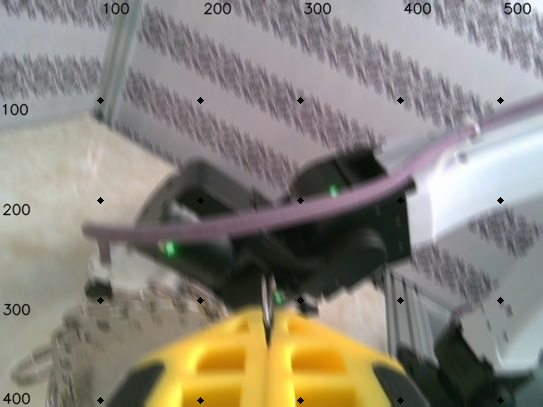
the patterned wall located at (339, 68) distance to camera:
608 millimetres
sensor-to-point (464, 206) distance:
208 millimetres
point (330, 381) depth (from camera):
59 millimetres
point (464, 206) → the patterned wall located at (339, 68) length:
473 millimetres
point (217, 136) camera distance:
725 millimetres
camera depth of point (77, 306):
353 millimetres
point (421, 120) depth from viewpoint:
601 millimetres
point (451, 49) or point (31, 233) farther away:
Point (451, 49)
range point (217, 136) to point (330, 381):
701 millimetres
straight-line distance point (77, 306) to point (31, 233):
121 millimetres
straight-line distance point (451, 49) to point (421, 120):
122 millimetres
